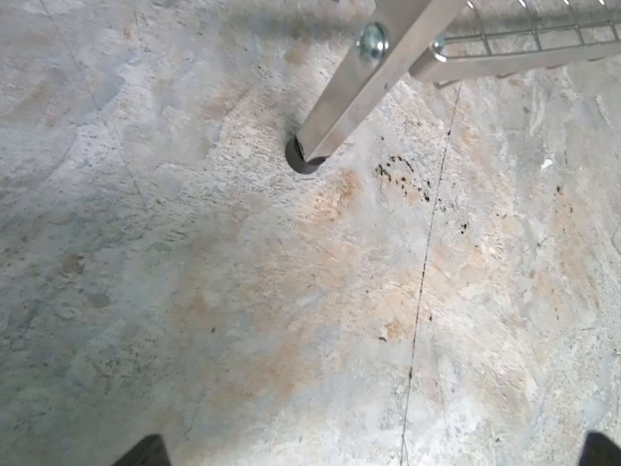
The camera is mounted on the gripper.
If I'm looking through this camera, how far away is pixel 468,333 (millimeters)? Depth: 198 mm.
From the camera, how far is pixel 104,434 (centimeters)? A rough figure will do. 15 cm.
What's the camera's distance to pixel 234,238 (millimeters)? Its depth is about 167 mm.
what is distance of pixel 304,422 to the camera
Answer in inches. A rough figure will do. 7 in, roughly.
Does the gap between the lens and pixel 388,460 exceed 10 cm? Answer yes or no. Yes
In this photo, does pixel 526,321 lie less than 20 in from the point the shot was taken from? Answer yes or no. Yes
